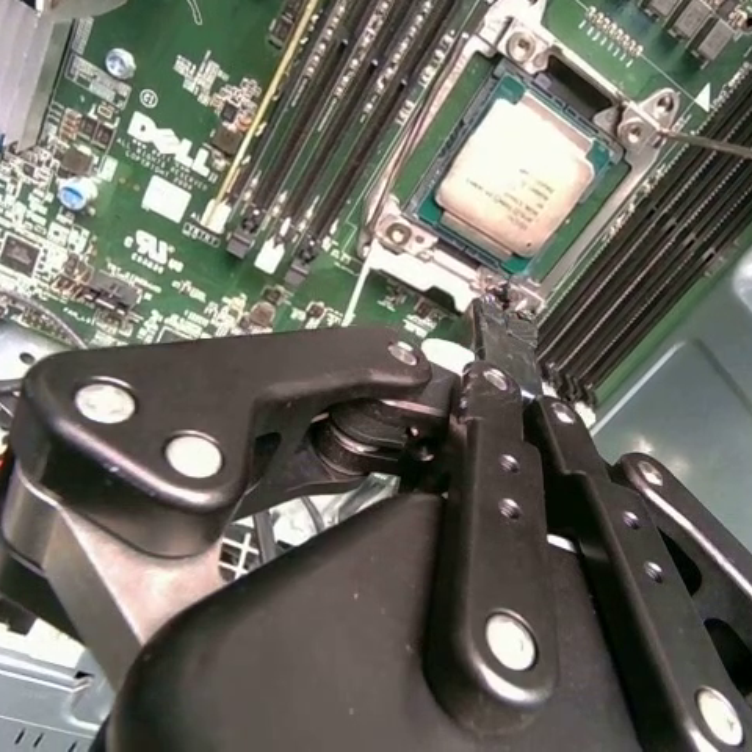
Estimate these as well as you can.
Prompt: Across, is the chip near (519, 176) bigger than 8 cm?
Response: No.

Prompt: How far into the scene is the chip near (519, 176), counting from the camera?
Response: About 20.2 cm.

